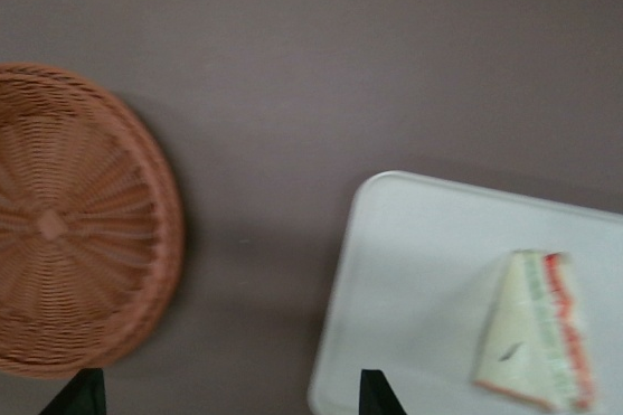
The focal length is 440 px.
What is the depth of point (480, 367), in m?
0.429
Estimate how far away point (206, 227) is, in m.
0.436
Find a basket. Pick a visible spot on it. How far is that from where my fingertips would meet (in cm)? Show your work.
Where the fingertips would meet: pixel (235, 374), depth ≈ 16.3 cm
Basket: pixel (45, 217), depth ≈ 43.8 cm
Forward = object depth - fingertip depth = 43.8 - 16.3 = 27.5 cm
Right of the fingertips ≈ -21.4 cm
Down from the fingertips ≈ -7.0 cm
Distance = √(forward² + right² + down²) = √(27.5² + (-21.4)² + (-7.0)²) = 35.5 cm
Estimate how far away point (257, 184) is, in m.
0.425
